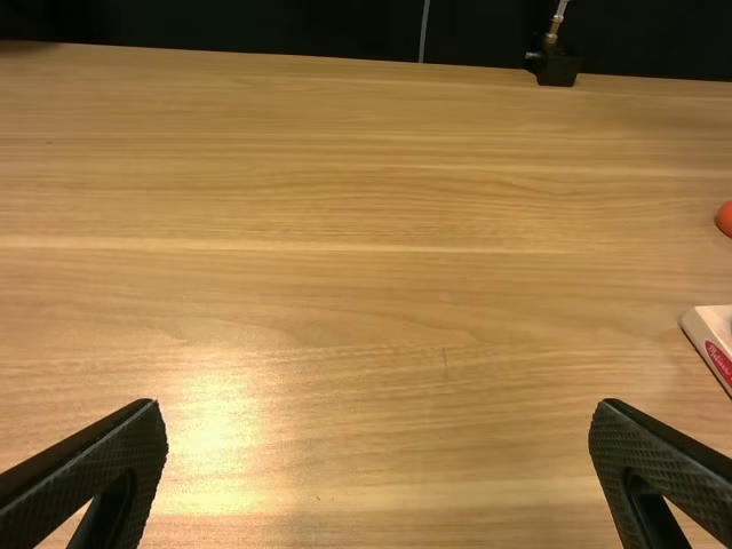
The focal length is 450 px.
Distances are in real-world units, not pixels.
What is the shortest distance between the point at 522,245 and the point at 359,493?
0.687 ft

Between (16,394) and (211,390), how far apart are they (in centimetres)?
9.2

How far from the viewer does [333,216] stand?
1.089 ft

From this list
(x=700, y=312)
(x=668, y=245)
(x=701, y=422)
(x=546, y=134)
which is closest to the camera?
(x=701, y=422)

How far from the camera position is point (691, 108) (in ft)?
1.743

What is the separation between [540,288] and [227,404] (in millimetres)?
205

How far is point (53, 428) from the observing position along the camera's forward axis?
8.07 inches

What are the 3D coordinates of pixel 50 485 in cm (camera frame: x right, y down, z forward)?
(-4.3, 2.9, 5.9)

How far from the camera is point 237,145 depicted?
0.393m

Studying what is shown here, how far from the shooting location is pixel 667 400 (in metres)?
0.240

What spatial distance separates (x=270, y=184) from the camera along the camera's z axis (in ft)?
1.163

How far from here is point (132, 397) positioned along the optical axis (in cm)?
21.9

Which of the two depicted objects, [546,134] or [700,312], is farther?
[546,134]

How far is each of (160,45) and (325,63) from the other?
0.662ft

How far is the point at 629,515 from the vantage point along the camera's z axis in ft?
0.229

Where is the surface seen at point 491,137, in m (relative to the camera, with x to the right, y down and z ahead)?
(0.119, -0.132, 0.439)

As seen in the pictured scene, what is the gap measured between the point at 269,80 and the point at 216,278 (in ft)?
1.000

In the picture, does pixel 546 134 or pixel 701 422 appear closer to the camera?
pixel 701 422

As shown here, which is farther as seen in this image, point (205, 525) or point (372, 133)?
point (372, 133)

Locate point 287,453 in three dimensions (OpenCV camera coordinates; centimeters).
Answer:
(-3.8, 8.4, 20.6)

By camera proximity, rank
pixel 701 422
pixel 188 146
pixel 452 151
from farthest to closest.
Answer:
pixel 452 151, pixel 188 146, pixel 701 422

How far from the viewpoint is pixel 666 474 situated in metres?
0.062

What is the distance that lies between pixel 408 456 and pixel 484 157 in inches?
11.49
